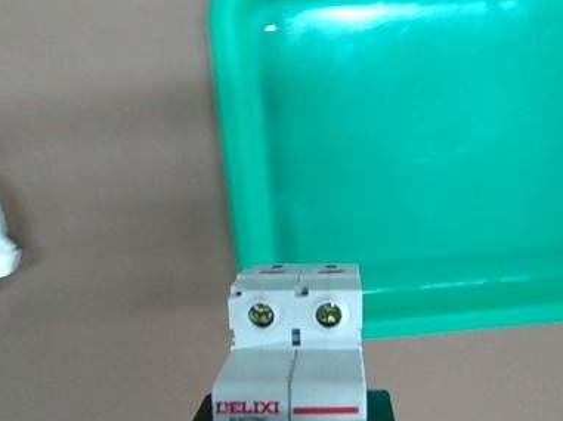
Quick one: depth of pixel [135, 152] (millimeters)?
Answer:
411 mm
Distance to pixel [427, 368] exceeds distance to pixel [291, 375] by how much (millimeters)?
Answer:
320 mm
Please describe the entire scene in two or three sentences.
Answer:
A glossy green tray, whose visible interior is empty, rests on a plain brownish-grey surface and extends out of view at the upper right. In the foreground at the bottom, a white circuit breaker with two screw terminals and red markings appears between dark parts that are probably gripper fingers. Part of a white object is also visible at the left edge.
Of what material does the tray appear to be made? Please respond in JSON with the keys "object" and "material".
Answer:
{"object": "tray", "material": "plastic"}
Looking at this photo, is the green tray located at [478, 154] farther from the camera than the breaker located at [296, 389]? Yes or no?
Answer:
Yes
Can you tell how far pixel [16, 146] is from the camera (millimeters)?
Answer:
411 mm
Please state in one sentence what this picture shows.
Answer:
The picture shows a white two-pole circuit breaker at the bottom edge of the view, beside a shiny green tray on a brownish-grey surface.
